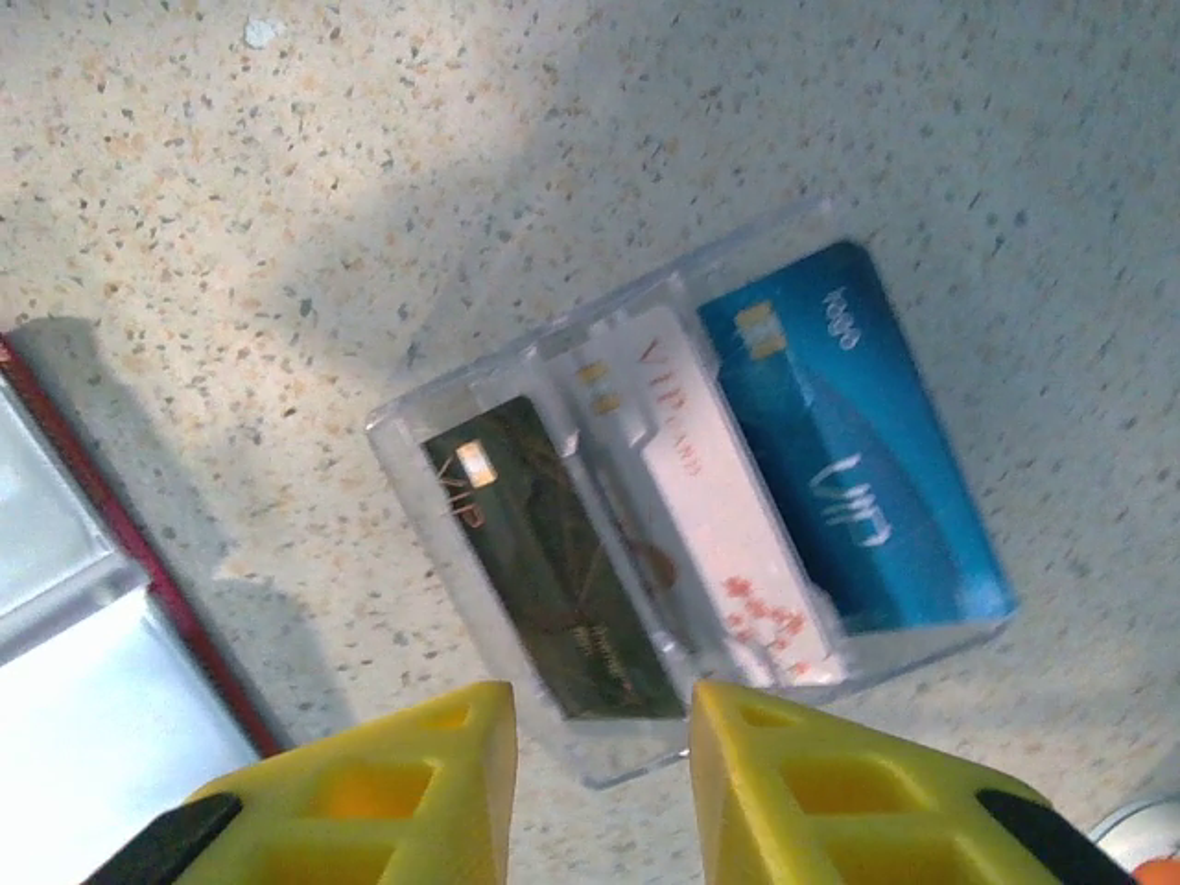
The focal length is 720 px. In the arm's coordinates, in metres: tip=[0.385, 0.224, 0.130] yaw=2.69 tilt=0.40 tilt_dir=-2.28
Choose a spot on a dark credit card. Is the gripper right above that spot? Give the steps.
Dark credit card: pixel (506, 480)
Spot straight below the gripper: (567, 575)
Gap right in the picture ≈ -0.013 m
Gap up in the picture ≈ 0.023 m
Picture right, in the arm's axes = (cos(yaw), sin(yaw)) = (cos(2.69), sin(2.69)) = (-0.900, 0.436)
Picture up, in the arm's axes = (-sin(yaw), cos(yaw)) = (-0.436, -0.900)
Move = gap right × picture right + gap up × picture up = -0.013 × (-0.900, 0.436) + 0.023 × (-0.436, -0.900) = (0.002, -0.026) m
New position = tip + move = (0.385, 0.224) + (0.002, -0.026) = (0.387, 0.198) m
Distance to move = √(0.002² + (-0.026)²) = 0.026 m
Lined up (within 0.02 m)? 0.026 ≥ 0.02, so no
